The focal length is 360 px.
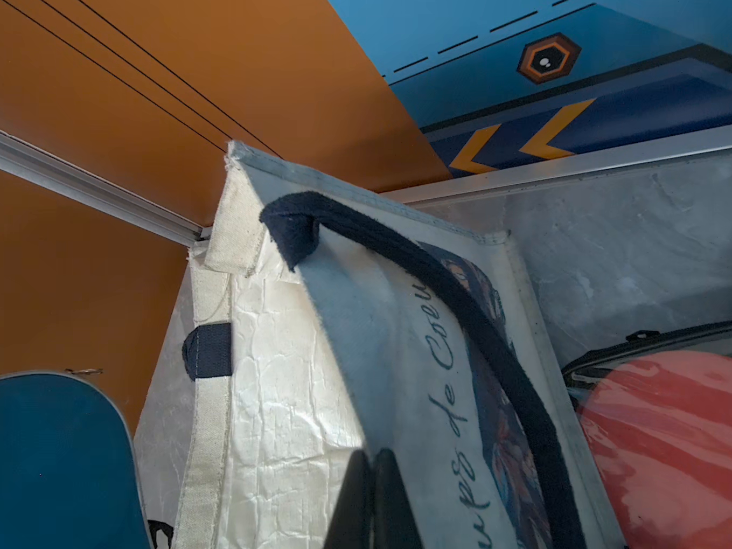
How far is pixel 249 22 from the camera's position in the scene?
0.31 m

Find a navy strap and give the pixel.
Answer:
(482, 328)

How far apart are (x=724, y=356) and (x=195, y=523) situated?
385mm

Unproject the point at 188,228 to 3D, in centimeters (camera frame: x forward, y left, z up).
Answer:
(81.0, 39.3, 9.6)

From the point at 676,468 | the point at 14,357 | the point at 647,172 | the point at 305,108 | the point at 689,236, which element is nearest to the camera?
the point at 676,468

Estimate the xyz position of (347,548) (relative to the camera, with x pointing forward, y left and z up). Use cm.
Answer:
(6.6, 0.3, -4.5)

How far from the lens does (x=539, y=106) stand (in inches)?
13.60

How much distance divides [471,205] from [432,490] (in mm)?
362

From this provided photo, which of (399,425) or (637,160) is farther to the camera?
(637,160)

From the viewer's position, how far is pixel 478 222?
412 mm

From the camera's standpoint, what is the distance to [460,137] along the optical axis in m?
0.41

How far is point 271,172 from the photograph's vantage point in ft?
0.55

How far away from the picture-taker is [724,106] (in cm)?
30.9

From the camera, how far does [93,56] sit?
38.1cm

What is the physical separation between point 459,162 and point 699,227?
242 millimetres

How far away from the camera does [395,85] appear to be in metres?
0.35

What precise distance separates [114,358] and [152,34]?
0.58 meters

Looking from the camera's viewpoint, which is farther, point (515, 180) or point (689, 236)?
point (515, 180)
